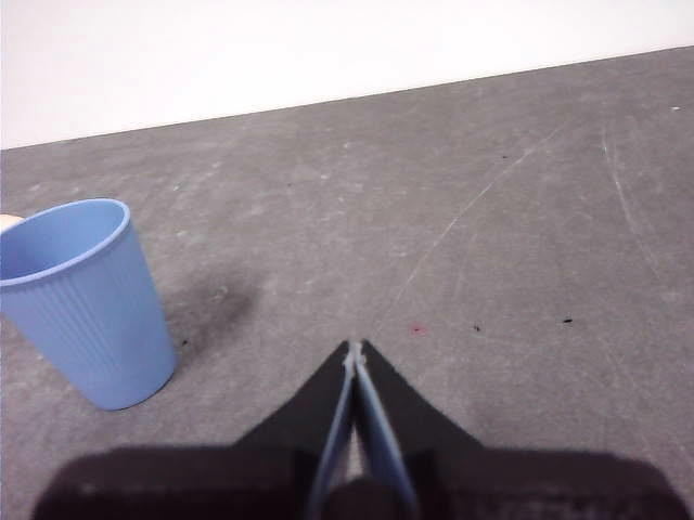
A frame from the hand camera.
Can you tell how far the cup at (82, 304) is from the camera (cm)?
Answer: around 23.2 centimetres
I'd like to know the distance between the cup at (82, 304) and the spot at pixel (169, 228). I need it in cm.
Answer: around 25.6 centimetres
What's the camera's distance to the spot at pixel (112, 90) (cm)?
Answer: around 75.0 centimetres
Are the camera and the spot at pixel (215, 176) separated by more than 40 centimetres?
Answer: yes
